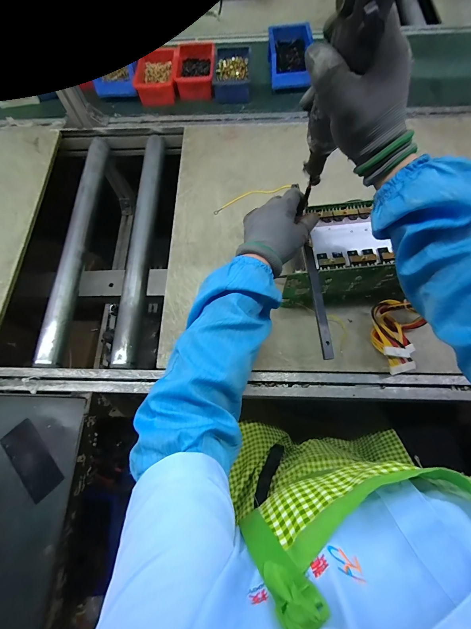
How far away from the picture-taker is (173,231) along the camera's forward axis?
58.8 centimetres

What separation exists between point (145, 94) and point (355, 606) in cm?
94.4

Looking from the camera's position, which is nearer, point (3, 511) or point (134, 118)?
point (3, 511)

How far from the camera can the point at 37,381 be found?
1.637 ft

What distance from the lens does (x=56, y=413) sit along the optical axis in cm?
45.9

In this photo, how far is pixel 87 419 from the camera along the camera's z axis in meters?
0.45

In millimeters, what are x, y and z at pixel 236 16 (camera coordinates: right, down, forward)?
(3, -913, 854)

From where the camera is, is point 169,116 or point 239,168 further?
point 169,116

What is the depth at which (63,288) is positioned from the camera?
0.57 m

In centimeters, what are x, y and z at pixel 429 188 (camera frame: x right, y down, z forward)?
(16.4, -10.6, 23.5)

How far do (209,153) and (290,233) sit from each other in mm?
413

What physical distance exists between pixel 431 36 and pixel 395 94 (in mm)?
880

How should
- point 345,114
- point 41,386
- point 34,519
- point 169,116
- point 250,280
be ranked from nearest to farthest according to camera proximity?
1. point 345,114
2. point 250,280
3. point 34,519
4. point 41,386
5. point 169,116

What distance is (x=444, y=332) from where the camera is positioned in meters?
0.28

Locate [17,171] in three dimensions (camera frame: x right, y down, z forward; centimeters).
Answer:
(-51.4, -33.6, 65.5)

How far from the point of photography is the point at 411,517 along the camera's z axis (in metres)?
0.20

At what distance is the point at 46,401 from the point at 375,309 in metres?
0.58

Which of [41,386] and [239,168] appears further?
[239,168]

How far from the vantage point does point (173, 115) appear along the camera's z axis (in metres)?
0.71

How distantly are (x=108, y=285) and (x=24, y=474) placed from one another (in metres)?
0.50

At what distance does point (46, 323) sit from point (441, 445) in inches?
35.94

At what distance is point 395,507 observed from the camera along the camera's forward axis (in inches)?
8.34

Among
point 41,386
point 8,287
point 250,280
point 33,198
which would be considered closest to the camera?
point 250,280
